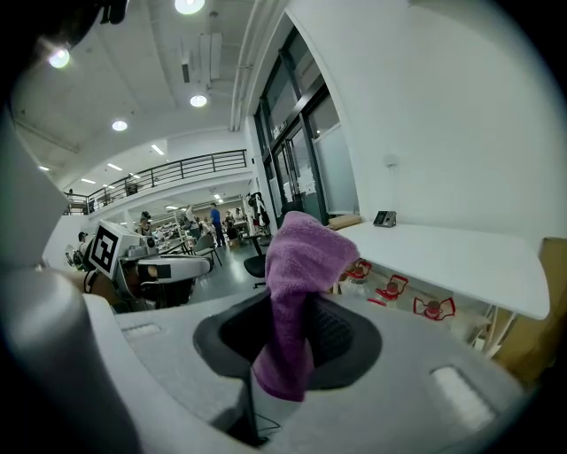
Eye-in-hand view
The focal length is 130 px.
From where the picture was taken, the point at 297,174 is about 2748 millimeters away.
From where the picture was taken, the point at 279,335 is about 89 millimeters away.
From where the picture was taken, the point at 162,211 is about 4439 millimeters away.
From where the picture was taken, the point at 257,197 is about 4243 millimeters away.
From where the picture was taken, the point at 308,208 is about 2655 millimeters away.
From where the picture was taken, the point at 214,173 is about 4516 millimeters away.
